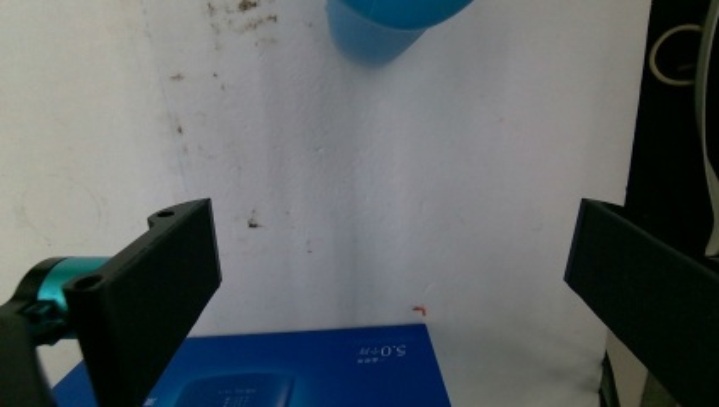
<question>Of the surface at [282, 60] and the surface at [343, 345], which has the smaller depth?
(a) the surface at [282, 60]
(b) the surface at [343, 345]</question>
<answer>(a)</answer>
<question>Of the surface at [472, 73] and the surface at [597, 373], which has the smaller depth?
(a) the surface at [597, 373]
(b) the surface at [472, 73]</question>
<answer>(b)</answer>
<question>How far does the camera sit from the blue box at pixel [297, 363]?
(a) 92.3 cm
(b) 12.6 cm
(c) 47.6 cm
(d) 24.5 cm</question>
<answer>(d)</answer>
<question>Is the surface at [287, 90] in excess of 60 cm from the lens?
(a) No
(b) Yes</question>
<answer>(a)</answer>
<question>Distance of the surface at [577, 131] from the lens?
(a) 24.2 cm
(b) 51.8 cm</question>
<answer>(a)</answer>
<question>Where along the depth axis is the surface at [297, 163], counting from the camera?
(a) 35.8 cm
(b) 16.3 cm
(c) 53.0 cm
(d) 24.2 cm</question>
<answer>(d)</answer>
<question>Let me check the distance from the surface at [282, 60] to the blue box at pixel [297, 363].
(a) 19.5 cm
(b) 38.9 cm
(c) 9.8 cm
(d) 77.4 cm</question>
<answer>(a)</answer>
